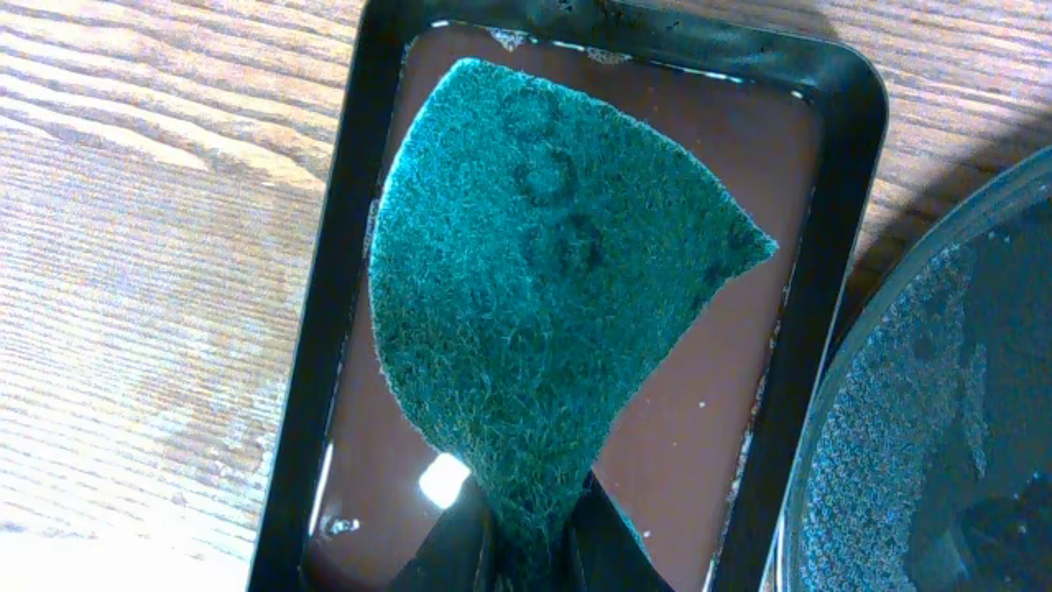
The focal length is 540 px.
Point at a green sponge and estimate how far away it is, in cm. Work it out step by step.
Location: (564, 237)
Opposite edges: (420, 430), (639, 121)
Size in pixels = √((639 - 420)² + (430 - 121)²) = 379 px
True size ≈ 5.6 cm
Depth = focal length × true size / size in pixels = 540 × 5.6 / 379 = 8.0 cm
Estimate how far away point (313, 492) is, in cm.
23.2
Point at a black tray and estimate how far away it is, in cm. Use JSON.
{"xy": [816, 68], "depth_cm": 19.1}
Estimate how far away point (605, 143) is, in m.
0.079
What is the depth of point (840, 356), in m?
0.207
